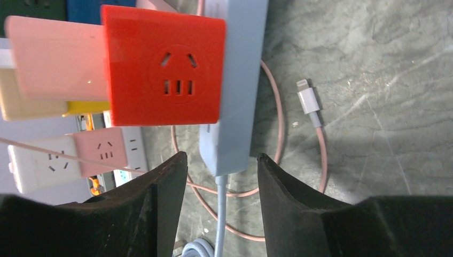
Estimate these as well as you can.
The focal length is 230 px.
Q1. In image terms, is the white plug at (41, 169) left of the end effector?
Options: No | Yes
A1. Yes

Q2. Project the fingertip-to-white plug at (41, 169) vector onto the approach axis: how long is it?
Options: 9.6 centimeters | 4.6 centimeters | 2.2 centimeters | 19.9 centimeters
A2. 4.6 centimeters

